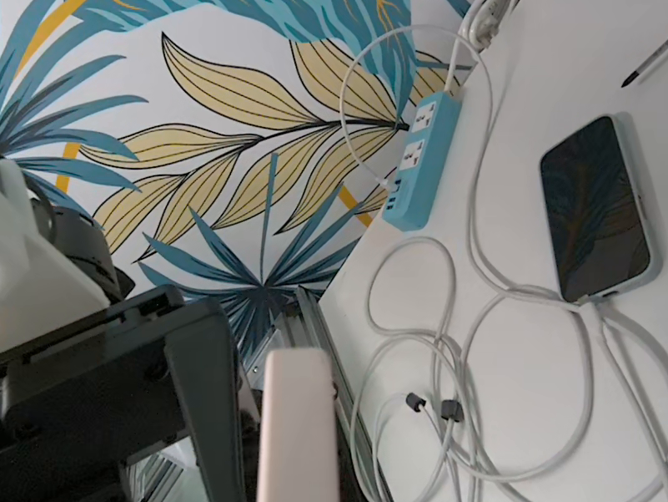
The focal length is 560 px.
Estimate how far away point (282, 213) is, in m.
0.807
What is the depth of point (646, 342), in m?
0.367
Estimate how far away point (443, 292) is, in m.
0.568
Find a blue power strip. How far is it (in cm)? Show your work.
Position in the image: (413, 193)
Opposite edges: (400, 228), (445, 93)
Size in pixels = √((445 − 400)² + (228 − 93)²) = 142 px
Physical size ≈ 16.4 cm
Depth = focal length × physical size ÷ size in pixels = 560 × 16.4 ÷ 142 = 64.7 cm
